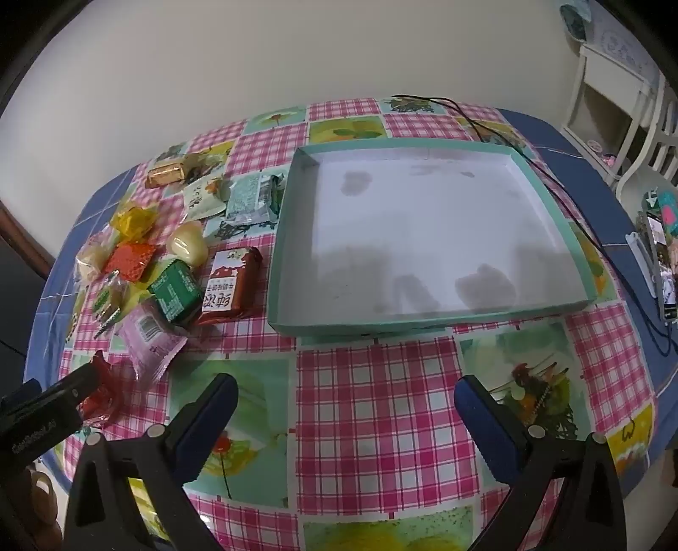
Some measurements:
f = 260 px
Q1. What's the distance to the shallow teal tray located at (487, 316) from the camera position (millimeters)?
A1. About 167mm.

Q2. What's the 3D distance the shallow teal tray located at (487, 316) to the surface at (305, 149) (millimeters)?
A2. Roughly 270mm.

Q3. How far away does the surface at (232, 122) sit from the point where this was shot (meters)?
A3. It's about 0.404m away.

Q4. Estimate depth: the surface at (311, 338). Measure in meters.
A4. Approximately 0.199m.

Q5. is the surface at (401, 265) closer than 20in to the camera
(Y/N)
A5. Y

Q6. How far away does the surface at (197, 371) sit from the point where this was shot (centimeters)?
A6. Somewhere near 19.2cm.

